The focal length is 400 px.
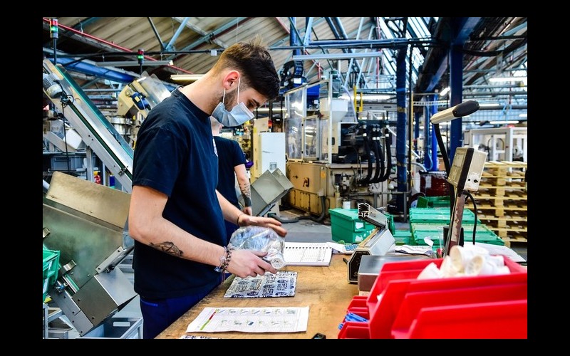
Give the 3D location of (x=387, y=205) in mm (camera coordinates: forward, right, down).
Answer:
(7215, 1837, 493)

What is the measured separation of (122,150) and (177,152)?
2.39m

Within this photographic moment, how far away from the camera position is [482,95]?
13.6 meters

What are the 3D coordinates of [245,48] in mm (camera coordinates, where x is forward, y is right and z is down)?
(1546, -152, -498)

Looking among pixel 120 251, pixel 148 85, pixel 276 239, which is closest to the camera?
pixel 276 239

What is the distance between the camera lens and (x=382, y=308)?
2.91 ft

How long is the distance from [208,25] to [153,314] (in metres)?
7.83

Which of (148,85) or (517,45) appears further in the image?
(517,45)

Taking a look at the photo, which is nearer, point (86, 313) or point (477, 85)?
point (86, 313)

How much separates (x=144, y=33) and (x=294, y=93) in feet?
10.4

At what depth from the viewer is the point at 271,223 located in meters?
1.88

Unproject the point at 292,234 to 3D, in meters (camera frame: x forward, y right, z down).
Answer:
(6.46, 0.12, 0.91)

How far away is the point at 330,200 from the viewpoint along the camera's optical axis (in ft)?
23.5

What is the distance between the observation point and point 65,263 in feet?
7.72

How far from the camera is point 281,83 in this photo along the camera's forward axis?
8.67 m

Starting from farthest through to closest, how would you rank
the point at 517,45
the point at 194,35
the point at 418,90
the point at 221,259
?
the point at 418,90
the point at 194,35
the point at 517,45
the point at 221,259

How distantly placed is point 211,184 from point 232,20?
7617 mm

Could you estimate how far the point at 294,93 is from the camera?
27.3ft

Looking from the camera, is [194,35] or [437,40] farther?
[194,35]

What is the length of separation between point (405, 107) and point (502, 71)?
4964 millimetres

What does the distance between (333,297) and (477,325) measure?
0.82m

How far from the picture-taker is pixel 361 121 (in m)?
7.06

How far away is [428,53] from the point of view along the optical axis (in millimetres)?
8336
